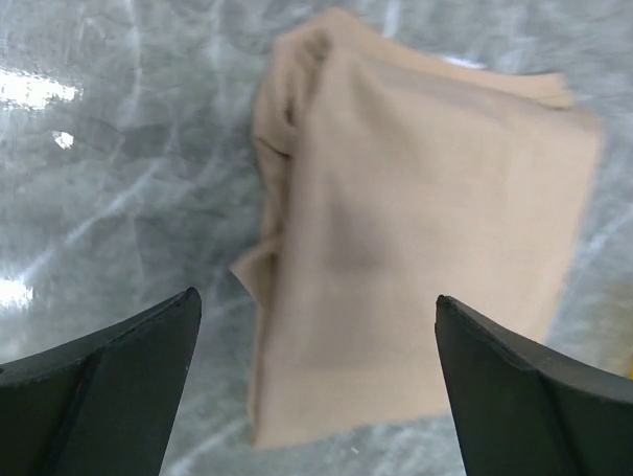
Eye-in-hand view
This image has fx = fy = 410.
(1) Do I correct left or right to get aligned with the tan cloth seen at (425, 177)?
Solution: right
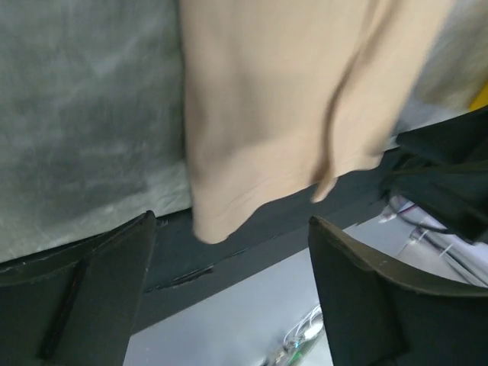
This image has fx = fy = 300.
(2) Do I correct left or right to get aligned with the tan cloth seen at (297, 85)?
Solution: right
